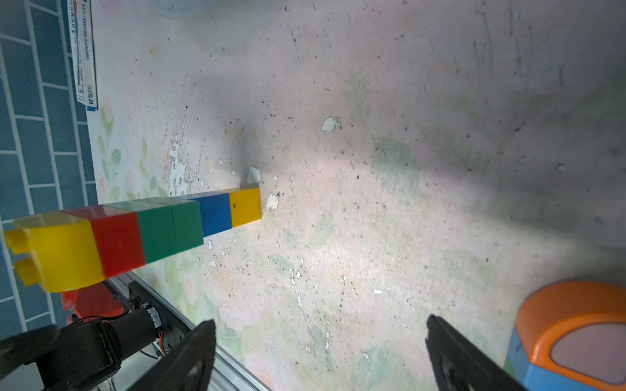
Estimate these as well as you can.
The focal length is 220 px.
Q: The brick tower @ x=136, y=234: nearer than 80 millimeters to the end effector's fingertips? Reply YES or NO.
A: NO
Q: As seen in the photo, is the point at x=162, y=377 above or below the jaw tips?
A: below
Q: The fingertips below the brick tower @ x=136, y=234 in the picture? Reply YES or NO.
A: YES
